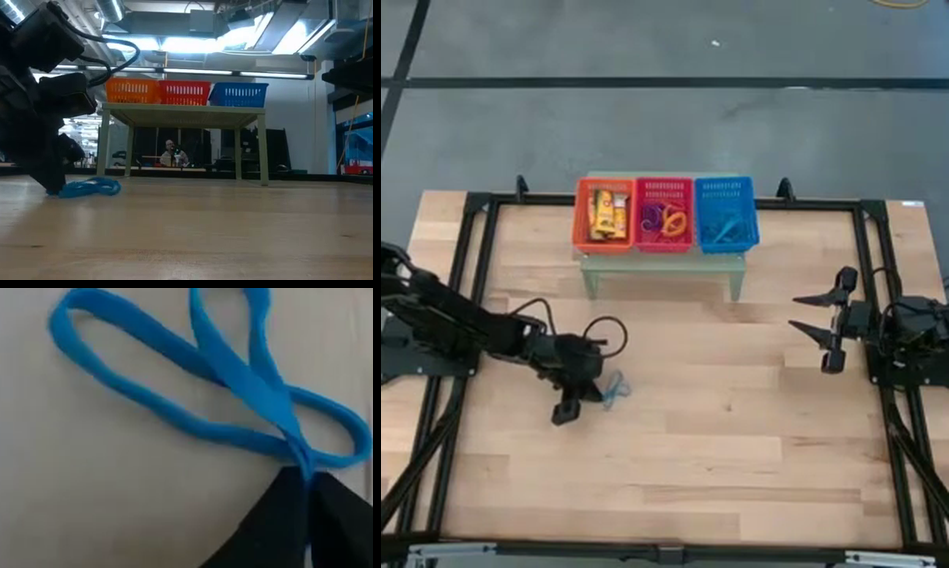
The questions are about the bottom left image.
the spot at column 360, row 382 depth estimate (metres): 0.120
the spot at column 297, row 327 distance from lens (metres): 0.119
measured depth of the spot at column 151, row 501 (metres): 0.103
line length the spot at column 151, row 501 to the spot at column 241, row 344 (metres): 0.044
camera depth of the spot at column 121, row 406 (metres): 0.106
camera depth of the spot at column 317, row 393 (metres): 0.115
